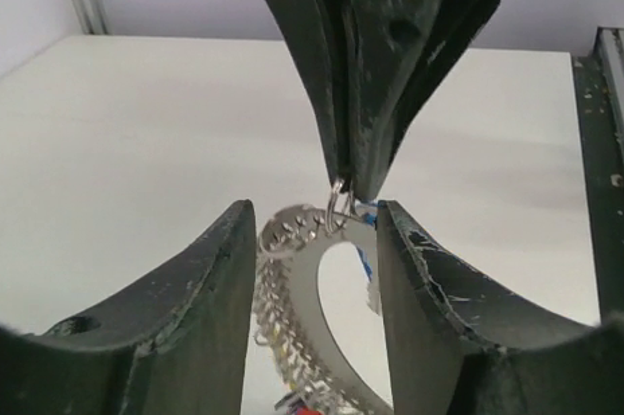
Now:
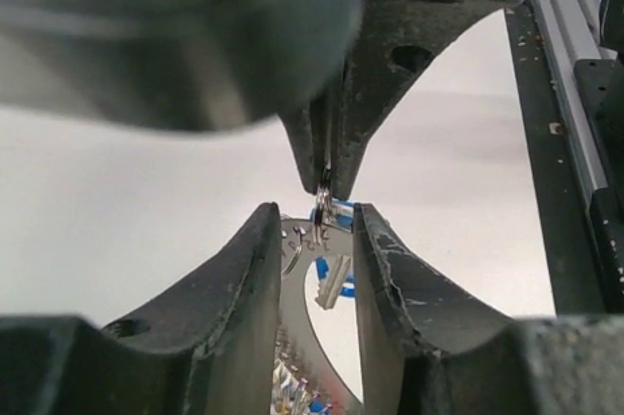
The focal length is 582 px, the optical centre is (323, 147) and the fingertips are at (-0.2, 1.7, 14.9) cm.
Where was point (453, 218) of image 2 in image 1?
[510, 260]
